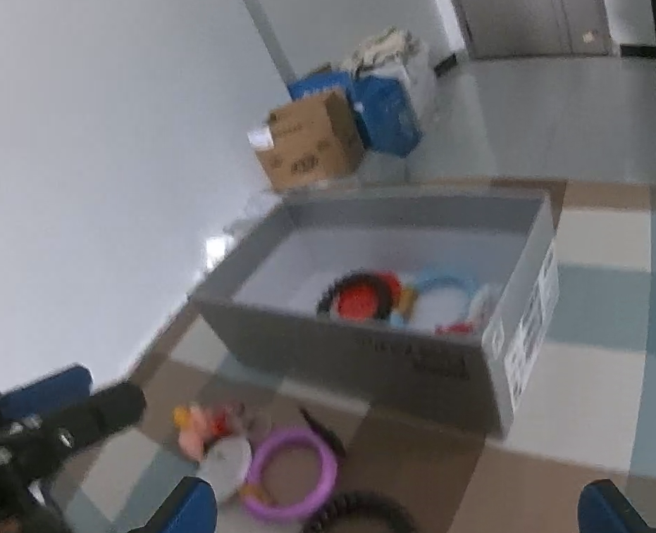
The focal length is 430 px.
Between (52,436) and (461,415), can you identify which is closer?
(52,436)

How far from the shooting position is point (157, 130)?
3.546ft

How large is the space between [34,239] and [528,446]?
3.511 ft

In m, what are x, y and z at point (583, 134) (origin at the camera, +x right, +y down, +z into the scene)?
(0.791, -0.473, 1.198)

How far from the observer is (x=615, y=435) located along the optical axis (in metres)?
0.137

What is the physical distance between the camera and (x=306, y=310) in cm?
29.2

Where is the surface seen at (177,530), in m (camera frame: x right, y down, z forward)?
(-0.036, 0.055, 0.079)

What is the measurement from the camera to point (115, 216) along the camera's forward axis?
1.020m

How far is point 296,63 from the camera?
1.448 metres

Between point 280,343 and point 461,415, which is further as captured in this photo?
point 280,343

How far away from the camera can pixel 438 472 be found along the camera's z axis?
0.533 feet

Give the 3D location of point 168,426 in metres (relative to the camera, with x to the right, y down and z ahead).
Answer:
(-0.109, 0.100, 0.262)

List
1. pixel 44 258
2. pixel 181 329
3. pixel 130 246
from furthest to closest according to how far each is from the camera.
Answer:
pixel 130 246
pixel 44 258
pixel 181 329

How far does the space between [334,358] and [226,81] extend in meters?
1.233

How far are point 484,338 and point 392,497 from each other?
0.084m

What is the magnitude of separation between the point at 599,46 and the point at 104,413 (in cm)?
253.7

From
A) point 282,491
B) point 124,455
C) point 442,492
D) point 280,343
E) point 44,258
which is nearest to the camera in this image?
point 442,492

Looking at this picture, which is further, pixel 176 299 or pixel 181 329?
pixel 176 299

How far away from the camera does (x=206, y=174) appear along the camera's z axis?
120.9 cm

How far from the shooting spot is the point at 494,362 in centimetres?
13.8

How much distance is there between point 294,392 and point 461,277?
11.5 centimetres

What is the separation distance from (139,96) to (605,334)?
1.175 metres

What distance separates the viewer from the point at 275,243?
0.297 m
